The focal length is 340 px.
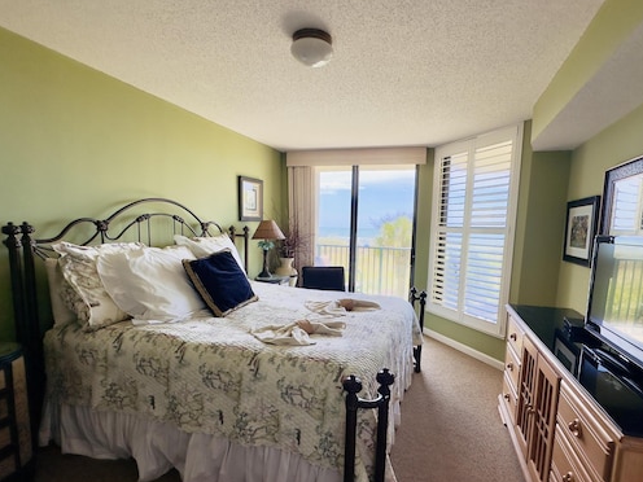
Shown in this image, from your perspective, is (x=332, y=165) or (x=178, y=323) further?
(x=332, y=165)

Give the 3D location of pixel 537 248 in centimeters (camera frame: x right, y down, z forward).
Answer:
(206, 8, 303)

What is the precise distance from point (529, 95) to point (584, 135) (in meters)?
0.53

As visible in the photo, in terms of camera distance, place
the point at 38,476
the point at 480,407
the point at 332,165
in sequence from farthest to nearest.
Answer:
the point at 332,165 > the point at 480,407 > the point at 38,476

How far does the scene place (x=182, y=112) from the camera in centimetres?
331

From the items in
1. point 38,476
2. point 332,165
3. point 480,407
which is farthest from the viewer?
point 332,165

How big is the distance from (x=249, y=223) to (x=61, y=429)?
2.74 m

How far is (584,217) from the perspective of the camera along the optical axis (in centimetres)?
249

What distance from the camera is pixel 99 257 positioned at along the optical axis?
7.23 feet

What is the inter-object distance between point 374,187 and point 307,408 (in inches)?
145

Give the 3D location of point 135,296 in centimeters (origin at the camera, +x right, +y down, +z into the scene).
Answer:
(-111, 35, 213)

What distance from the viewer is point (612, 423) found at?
36.5 inches

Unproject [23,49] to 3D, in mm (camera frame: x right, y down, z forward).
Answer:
(-1700, -1087, 2222)

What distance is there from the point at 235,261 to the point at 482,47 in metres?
2.26

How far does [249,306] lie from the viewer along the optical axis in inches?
101

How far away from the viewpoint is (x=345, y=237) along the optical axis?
4.96m

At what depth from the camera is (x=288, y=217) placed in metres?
5.00

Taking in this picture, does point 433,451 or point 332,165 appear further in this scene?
point 332,165

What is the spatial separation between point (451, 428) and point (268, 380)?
5.08 ft

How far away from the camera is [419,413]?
2.43 meters

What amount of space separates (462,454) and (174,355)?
1.84 m

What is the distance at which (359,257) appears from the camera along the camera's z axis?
16.5 ft

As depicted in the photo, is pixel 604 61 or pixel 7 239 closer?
pixel 604 61
